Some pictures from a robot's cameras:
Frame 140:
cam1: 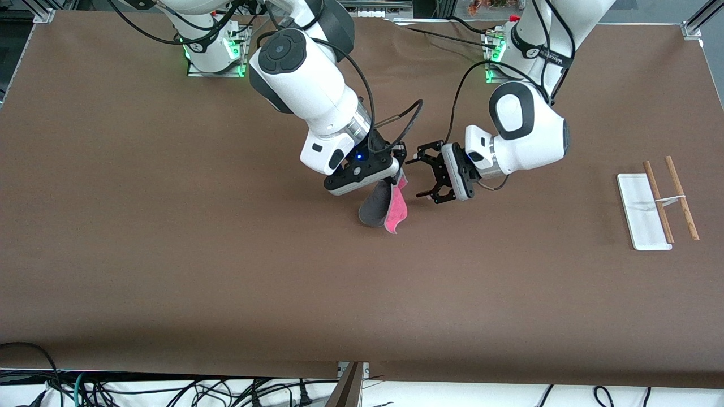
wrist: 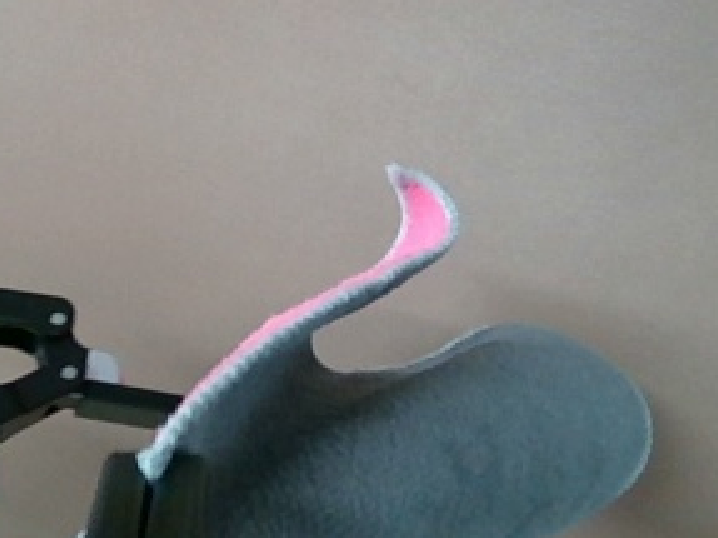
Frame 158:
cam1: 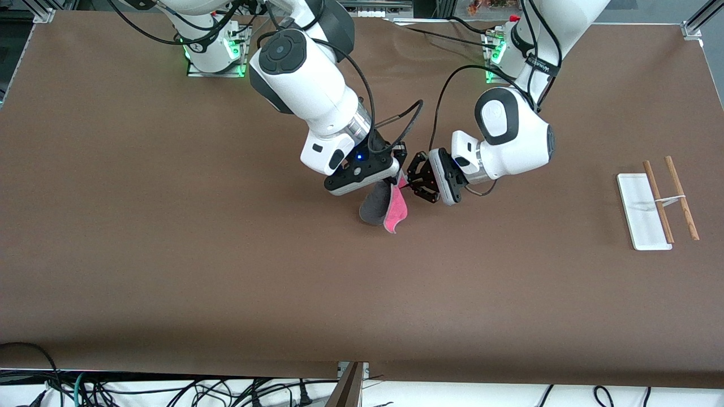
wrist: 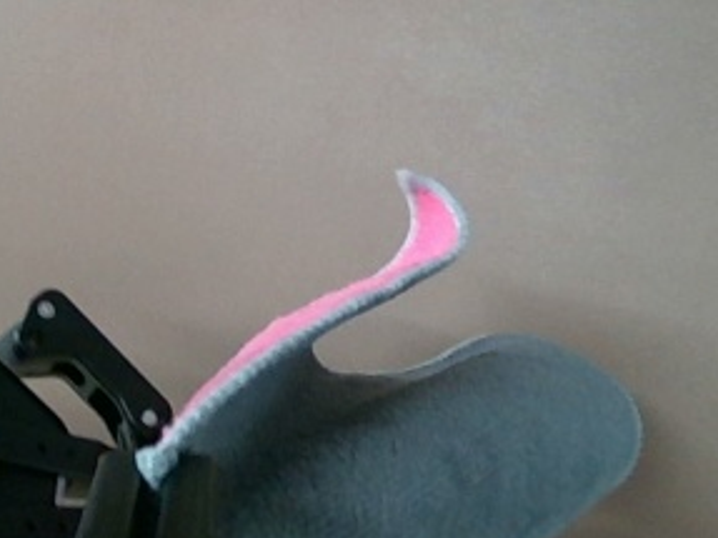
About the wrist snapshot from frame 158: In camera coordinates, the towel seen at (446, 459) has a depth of 22.3 cm.
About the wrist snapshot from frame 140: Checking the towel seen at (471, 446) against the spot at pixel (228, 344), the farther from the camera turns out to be the spot at pixel (228, 344).
